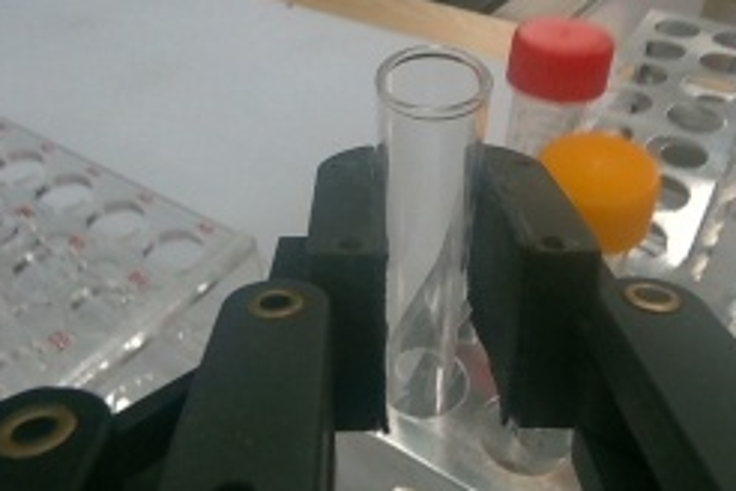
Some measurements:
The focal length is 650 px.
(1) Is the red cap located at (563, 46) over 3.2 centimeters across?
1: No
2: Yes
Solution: 1
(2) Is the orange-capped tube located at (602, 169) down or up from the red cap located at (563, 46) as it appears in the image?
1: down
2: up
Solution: 1
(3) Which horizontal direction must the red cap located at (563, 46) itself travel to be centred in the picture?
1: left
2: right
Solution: 1
